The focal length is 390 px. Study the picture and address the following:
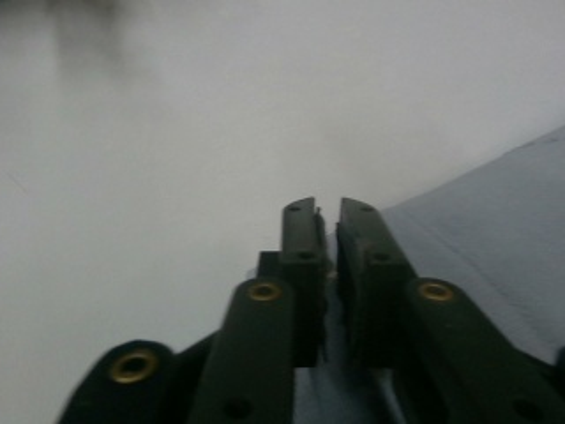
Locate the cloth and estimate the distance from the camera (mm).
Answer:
(551, 239), 125 mm

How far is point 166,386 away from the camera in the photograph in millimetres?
54

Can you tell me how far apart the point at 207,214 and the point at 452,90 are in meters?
0.134

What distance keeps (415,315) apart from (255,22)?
0.224 m

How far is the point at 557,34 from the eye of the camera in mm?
201

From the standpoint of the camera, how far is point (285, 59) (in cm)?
21.6

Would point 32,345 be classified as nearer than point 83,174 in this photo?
Yes

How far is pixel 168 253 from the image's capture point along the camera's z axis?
159 millimetres

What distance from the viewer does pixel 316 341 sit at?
0.081m

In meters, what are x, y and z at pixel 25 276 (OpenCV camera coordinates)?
(-0.108, 0.027, 0.162)

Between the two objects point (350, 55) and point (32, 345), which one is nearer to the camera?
point (32, 345)

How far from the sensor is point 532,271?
118 mm

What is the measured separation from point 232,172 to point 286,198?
3.0 cm

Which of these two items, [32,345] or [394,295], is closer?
[394,295]

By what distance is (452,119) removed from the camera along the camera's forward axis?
179 mm

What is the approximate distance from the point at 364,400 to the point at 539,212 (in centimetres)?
9.6

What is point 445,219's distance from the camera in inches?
5.66

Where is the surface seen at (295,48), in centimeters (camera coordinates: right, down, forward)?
(0.8, -9.4, 22.0)
